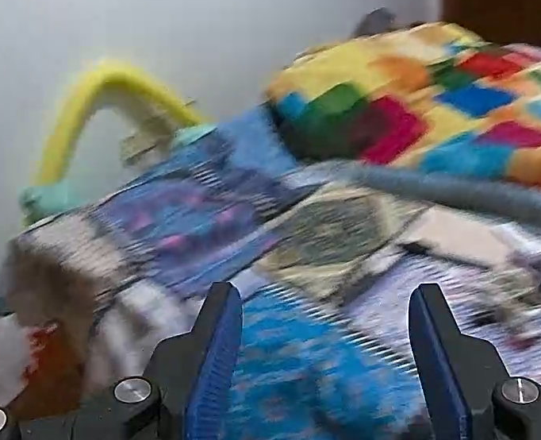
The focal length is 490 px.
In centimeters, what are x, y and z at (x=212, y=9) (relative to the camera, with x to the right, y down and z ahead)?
(-20.8, -69.9, 153.9)

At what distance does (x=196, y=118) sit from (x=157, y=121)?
0.417 feet

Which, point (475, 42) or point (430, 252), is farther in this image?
point (475, 42)

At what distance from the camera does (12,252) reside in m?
0.70

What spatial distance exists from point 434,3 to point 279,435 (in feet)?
9.72

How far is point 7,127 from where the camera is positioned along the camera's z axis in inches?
44.77

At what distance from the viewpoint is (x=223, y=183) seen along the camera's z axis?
780mm

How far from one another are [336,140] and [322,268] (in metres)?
0.39

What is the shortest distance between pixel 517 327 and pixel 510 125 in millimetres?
478

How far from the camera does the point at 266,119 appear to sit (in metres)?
1.02

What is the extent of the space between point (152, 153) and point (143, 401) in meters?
1.53

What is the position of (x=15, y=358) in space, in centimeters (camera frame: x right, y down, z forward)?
(-59.2, 32.7, 99.4)

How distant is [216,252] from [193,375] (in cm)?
55.9

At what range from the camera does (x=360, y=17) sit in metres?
2.25

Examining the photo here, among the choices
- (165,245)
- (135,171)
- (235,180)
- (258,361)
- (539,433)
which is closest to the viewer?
(539,433)

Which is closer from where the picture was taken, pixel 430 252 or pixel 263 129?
pixel 430 252

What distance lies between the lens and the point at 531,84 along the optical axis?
0.96 m

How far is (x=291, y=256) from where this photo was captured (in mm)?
627

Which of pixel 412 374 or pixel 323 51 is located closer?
pixel 412 374

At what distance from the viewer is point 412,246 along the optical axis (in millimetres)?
602

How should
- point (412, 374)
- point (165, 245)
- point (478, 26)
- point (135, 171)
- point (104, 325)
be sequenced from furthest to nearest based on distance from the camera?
point (478, 26) > point (135, 171) > point (165, 245) > point (104, 325) > point (412, 374)

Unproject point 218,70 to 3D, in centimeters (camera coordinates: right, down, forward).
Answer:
(-18.8, -52.0, 165.9)

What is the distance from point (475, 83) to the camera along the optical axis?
971 millimetres
